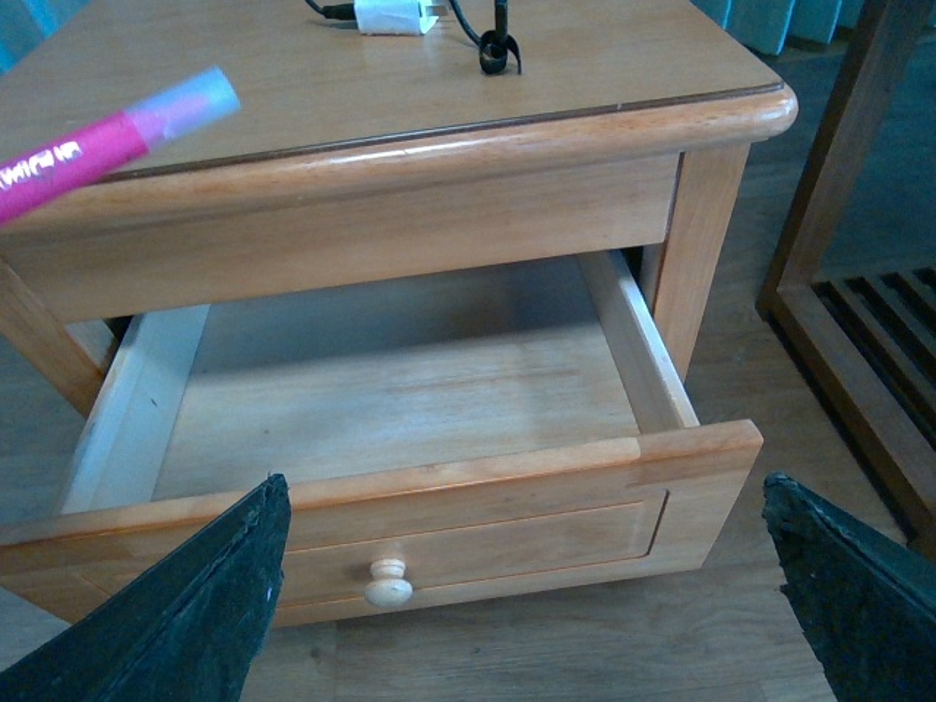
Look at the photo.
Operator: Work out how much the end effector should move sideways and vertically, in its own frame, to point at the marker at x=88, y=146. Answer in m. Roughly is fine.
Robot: Left by 0.13 metres, then up by 0.04 metres.
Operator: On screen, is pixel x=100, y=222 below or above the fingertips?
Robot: Above.
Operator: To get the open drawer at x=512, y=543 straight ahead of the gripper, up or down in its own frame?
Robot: Down.
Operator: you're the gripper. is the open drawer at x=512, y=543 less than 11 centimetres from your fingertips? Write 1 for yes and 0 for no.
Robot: 0
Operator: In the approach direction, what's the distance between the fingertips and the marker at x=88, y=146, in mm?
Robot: 122 millimetres.
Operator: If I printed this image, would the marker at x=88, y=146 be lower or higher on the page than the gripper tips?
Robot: Higher.
